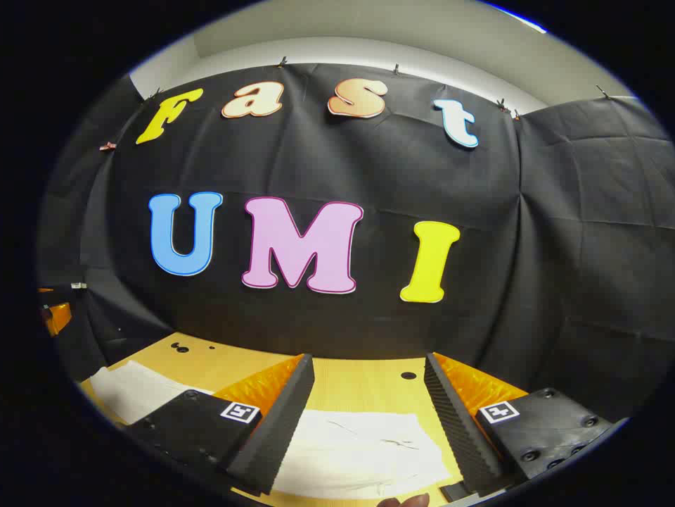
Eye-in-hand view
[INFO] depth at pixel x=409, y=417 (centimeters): 43
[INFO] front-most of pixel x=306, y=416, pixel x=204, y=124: pixel x=306, y=416
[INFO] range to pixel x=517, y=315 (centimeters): 71
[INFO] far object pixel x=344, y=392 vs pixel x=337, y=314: pixel x=337, y=314
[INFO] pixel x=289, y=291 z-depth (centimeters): 76
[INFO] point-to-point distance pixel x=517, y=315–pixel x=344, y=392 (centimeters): 79
